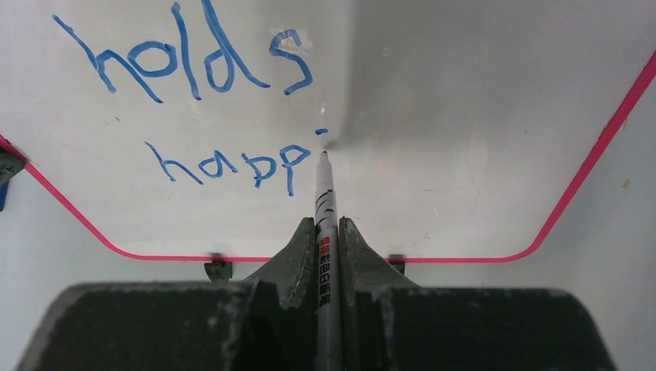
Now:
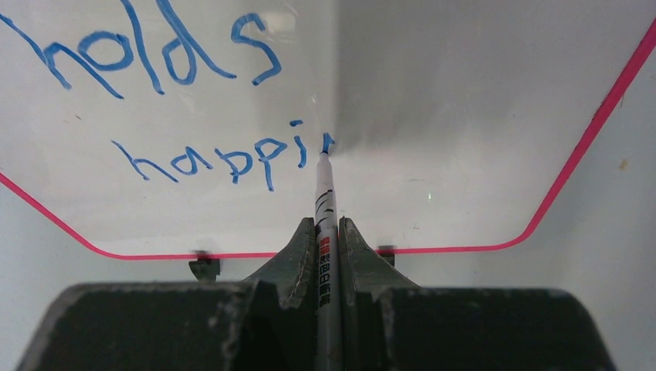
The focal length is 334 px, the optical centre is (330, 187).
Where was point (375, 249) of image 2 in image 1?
[383, 255]
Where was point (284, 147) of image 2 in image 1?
[307, 154]
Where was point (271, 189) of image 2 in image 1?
[290, 194]
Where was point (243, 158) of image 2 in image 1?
[267, 163]
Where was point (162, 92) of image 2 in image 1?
[199, 98]
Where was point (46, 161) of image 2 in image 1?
[81, 160]
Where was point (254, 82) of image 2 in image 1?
[286, 92]
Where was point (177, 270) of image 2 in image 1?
[191, 271]
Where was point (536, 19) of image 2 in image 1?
[548, 44]
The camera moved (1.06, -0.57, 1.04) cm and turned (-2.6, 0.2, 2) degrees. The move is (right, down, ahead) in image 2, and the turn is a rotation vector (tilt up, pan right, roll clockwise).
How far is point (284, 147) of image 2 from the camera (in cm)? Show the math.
Same point in image 1: (307, 154)
Lens distortion: small
Without the rotation = (307, 154) rotated by (2.6, -0.2, -2) degrees = (304, 139)
Parallax in x = 304 - 284 = 20 px
Pixels from centre = 304 - 330 = -26 px
Depth = (focal length · move right - pixels from centre · move ahead) / parallax = (334 · 1.06 - (-26) · 1.04) / 20 = (354.04 - (-27.04)) / 20 = 381.08 / 20 = 19.1 cm
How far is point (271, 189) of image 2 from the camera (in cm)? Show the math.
Same point in image 1: (290, 194)
Lens distortion: small
Without the rotation = (290, 194) rotated by (2.6, -0.2, -2) degrees = (289, 180)
Parallax in x = 289 - 271 = 18 px
Pixels from centre = 289 - 330 = -41 px
Depth = (focal length · move right - pixels from centre · move ahead) / parallax = (334 · 1.06 - (-41) · 1.04) / 18 = (354.04 - (-42.64)) / 18 = 396.68 / 18 = 22.0 cm
